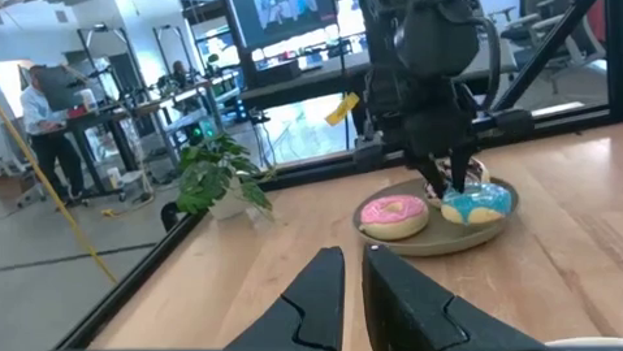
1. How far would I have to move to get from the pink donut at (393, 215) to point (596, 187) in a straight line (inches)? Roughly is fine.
That's roughly 10 inches.
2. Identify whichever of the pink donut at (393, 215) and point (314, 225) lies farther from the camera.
Point (314, 225) is the more distant one.
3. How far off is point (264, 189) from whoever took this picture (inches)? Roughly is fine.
32 inches, roughly.
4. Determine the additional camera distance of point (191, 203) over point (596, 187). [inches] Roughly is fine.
Roughly 7 inches.
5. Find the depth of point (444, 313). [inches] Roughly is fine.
Roughly 3 inches from the viewpoint.
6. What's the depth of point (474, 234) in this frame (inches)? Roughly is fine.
17 inches or so.
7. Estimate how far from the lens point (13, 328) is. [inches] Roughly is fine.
Depth: 86 inches.
